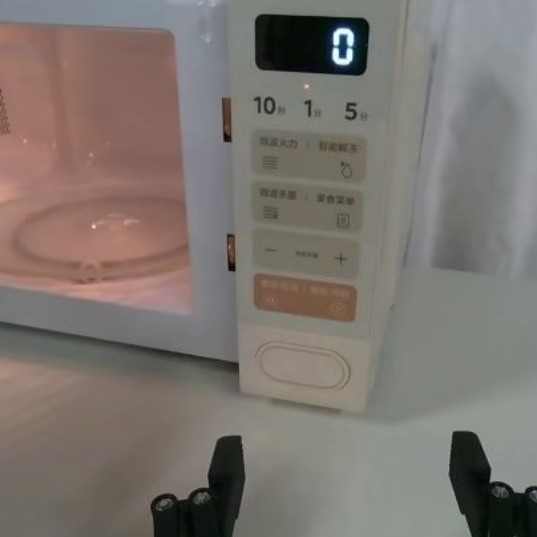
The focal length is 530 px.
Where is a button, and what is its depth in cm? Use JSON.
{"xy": [303, 366], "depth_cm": 31.4}
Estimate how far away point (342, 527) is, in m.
0.265
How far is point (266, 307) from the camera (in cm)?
30.2
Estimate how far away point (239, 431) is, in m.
0.321
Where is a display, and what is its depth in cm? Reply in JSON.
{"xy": [311, 45], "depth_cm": 23.7}
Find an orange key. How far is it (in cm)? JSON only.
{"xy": [303, 302], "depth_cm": 29.5}
